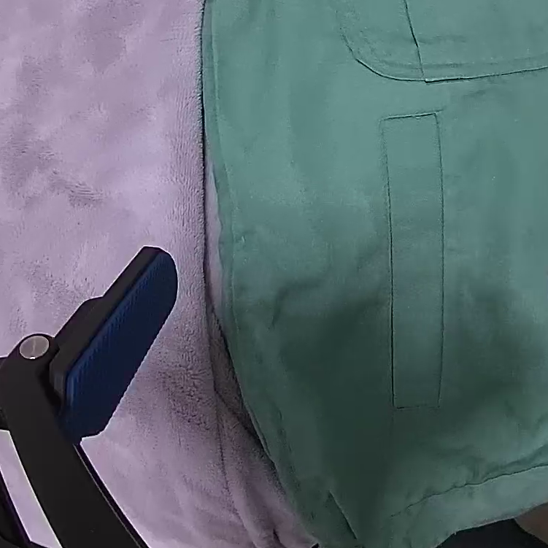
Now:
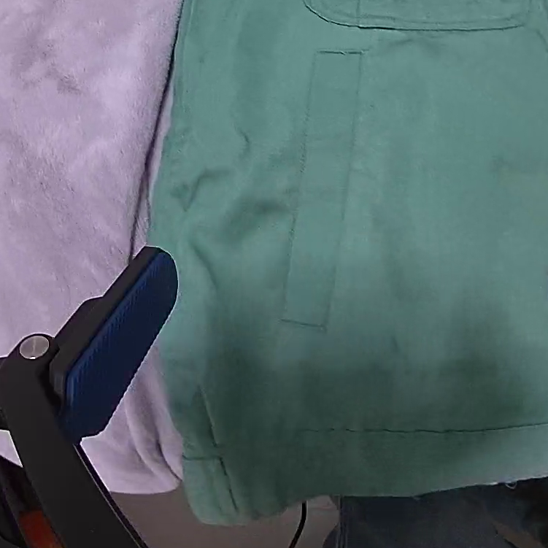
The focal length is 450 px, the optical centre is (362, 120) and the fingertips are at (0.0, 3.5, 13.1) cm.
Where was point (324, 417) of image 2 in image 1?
[446, 479]
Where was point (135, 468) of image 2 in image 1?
out of view
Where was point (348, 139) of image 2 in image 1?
[437, 217]
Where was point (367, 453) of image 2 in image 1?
[488, 498]
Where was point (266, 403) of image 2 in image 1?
[391, 485]
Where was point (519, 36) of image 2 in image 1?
out of view
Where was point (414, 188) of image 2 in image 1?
[511, 257]
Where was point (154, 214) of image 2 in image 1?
[229, 330]
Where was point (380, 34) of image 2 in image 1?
[451, 88]
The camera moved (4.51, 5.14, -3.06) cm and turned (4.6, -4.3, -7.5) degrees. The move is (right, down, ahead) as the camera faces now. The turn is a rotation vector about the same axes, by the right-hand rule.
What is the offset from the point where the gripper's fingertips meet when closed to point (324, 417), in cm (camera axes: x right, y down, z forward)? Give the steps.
Same point in image 1: (446, 479)
Lens distortion: too large to triangulate
Estimated depth ≈ 15.8 cm
Right of the camera ≈ -1.6 cm
Down from the camera ≈ 12.4 cm
Offset = (right, down, depth) − fingertips = (-1.6, 12.4, 15.8) − (0.0, 3.5, 13.1) = (-1.6, 8.9, 2.7) cm
If I closed now, would that point be between the fingertips? no
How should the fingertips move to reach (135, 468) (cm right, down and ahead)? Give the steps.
Same point in image 1: out of view, so can't triangulate
Estimated depth ≈ 14.7 cm
Right of the camera ≈ -11.0 cm
Down from the camera ≈ 16.9 cm
Offset = (right, down, depth) − fingertips = (-11.0, 16.9, 14.7) − (0.0, 3.5, 13.1) = (-11.0, 13.4, 1.6) cm
If I closed now, would that point be between the fingertips? no
